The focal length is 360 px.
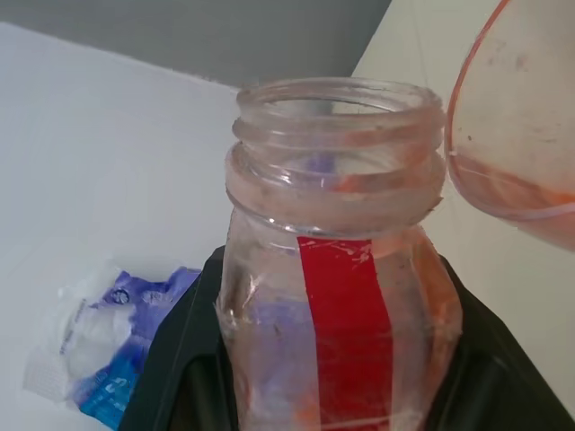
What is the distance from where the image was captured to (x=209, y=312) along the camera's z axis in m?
0.065

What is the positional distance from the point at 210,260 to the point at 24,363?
1.712ft

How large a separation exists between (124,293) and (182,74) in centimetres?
50.4

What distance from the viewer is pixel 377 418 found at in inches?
2.56

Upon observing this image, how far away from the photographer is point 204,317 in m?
0.065

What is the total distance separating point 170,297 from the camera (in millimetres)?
486

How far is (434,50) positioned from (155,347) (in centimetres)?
47.4

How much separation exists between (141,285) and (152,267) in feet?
0.147

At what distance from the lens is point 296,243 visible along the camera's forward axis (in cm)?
6.6

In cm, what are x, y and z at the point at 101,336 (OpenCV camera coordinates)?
(-25.0, 16.2, 47.3)

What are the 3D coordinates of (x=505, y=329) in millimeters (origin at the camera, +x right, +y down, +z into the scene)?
(43, 22, 70)

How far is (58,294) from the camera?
0.486m

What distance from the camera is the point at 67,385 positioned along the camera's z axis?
1.448ft

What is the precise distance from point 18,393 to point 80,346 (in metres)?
0.081

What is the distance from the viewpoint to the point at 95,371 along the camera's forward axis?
453 mm

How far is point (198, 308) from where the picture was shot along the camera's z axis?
6.6 centimetres

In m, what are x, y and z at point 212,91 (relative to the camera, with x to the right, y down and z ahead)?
(-0.167, -0.279, 0.788)
